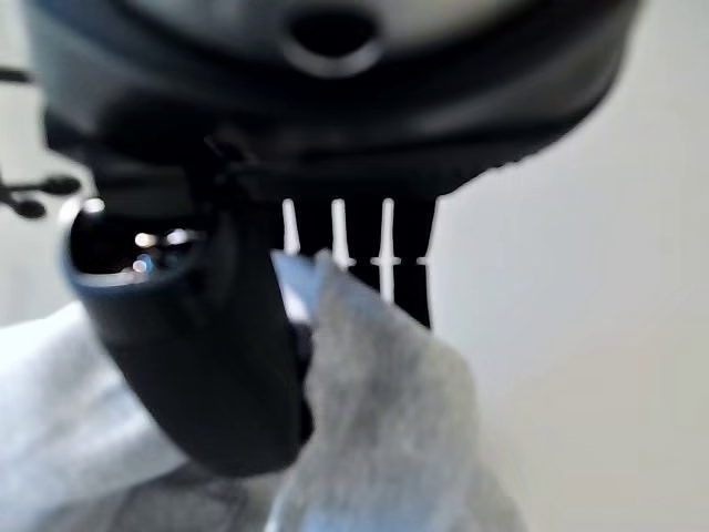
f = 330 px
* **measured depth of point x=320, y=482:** 10.1 centimeters.
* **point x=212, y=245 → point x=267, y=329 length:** 2.2 centimeters.
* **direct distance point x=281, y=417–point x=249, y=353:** 2.4 centimeters.
